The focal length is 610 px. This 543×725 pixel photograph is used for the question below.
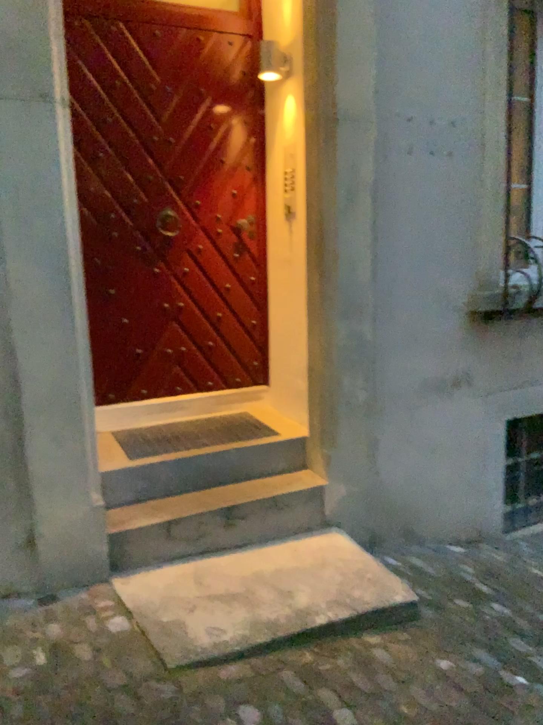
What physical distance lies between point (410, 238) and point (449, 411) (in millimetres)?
973

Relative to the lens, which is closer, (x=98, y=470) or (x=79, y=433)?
(x=79, y=433)

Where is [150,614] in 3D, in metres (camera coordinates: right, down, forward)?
(-0.45, 0.96, 2.25)

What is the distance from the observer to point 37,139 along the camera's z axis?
86.5 inches

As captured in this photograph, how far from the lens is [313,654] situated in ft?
7.02

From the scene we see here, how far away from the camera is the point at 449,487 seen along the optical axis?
3.40 metres

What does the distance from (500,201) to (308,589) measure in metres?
2.20

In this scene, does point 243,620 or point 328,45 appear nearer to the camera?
point 243,620

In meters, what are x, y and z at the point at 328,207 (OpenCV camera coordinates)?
(0.27, -0.69, 2.83)

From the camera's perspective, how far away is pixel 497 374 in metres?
3.44

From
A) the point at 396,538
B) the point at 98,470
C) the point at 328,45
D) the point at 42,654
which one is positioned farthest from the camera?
the point at 396,538

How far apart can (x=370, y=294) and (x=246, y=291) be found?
91cm

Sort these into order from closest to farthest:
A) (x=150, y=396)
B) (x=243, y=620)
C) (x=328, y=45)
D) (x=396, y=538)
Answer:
(x=243, y=620)
(x=328, y=45)
(x=396, y=538)
(x=150, y=396)

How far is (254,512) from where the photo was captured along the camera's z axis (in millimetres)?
2834

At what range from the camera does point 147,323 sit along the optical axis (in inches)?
134

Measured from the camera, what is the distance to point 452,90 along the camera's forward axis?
304cm

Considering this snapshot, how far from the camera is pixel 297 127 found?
302 centimetres

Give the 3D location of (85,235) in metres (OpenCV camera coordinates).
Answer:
(-0.97, -0.63, 3.18)

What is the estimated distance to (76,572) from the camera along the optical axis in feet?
8.00

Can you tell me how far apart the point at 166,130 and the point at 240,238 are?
28.0 inches

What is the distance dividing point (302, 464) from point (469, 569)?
3.30 ft

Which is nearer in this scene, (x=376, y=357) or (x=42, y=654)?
(x=42, y=654)

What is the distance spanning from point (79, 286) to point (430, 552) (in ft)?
7.43
